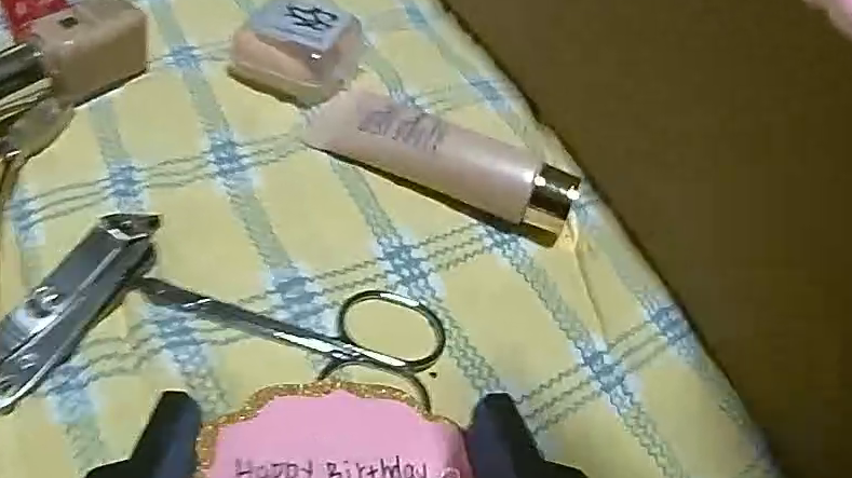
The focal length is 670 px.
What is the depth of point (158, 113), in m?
0.179
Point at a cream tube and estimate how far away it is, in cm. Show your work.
Location: (372, 130)
Edges: (320, 109), (571, 206)
Apparent span = sqrt((571 - 320)^2 + (206 - 109)^2) = 269 px
True span: about 7.4 cm
Distance = focal length * true span / apparent span = 670 * 7.4 / 269 = 18.4 cm
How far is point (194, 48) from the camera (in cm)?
20.1
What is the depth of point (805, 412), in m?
0.124
